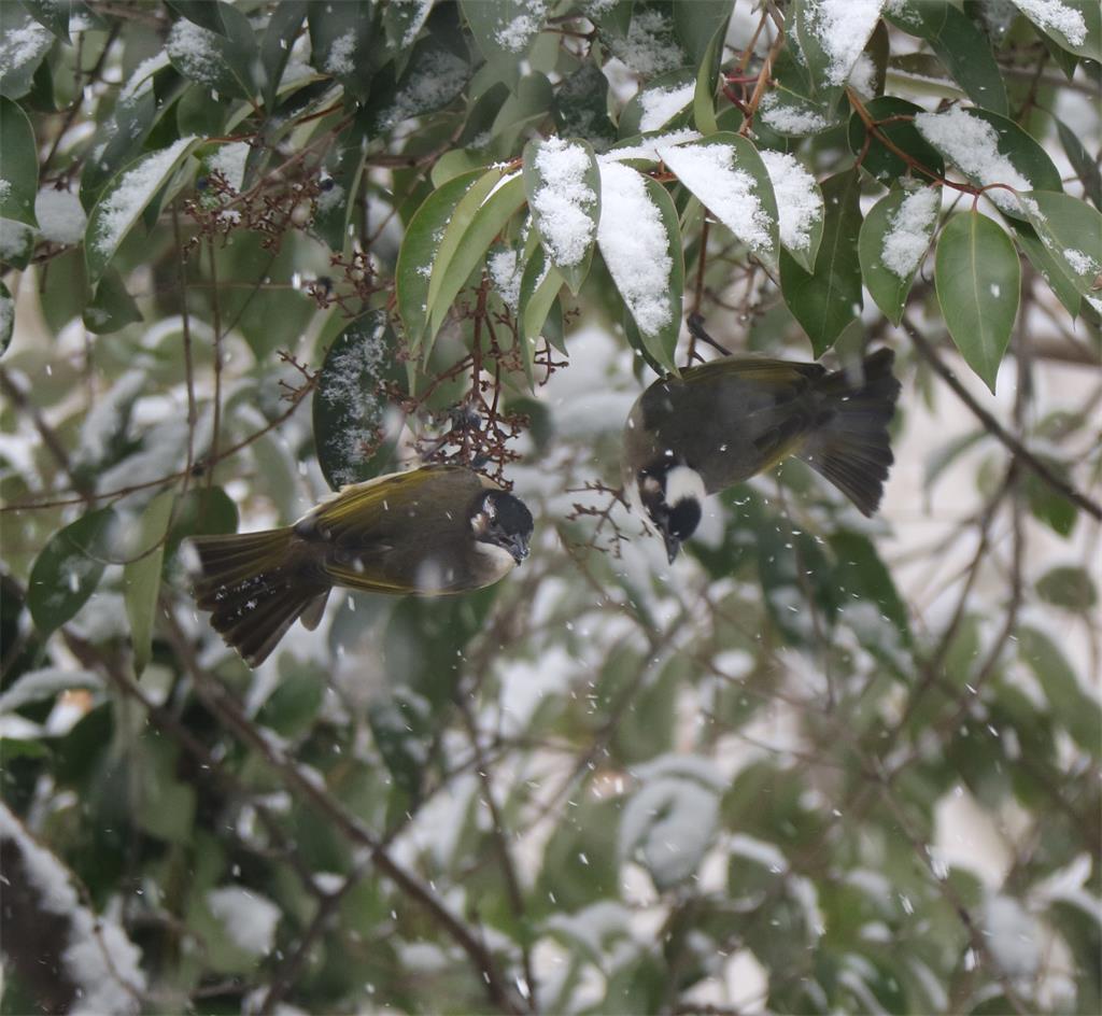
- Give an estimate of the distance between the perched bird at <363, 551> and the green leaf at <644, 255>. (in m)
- approx. 0.225 m
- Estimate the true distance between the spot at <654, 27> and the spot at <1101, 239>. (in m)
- approx. 0.311 m
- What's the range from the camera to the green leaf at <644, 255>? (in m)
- approx. 0.908 m
